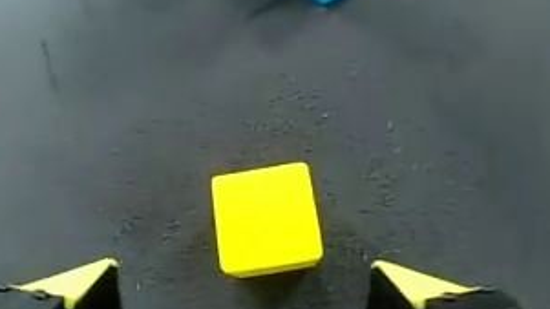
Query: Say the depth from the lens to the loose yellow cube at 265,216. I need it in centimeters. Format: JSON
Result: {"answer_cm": 11.3}
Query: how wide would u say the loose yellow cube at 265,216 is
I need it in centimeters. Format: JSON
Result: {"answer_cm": 3.1}
